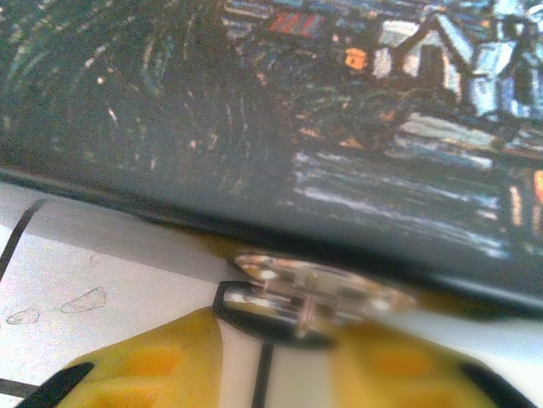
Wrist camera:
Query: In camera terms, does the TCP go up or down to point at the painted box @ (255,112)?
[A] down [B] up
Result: B
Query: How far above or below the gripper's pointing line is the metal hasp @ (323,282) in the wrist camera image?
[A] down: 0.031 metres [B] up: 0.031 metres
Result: B
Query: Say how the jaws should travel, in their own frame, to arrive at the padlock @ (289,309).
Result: right: 0.003 metres; up: 0.018 metres; back: 0.011 metres
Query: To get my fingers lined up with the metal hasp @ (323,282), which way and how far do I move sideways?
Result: right: 0.009 metres
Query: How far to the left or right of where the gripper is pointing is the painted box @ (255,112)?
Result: left: 0.004 metres
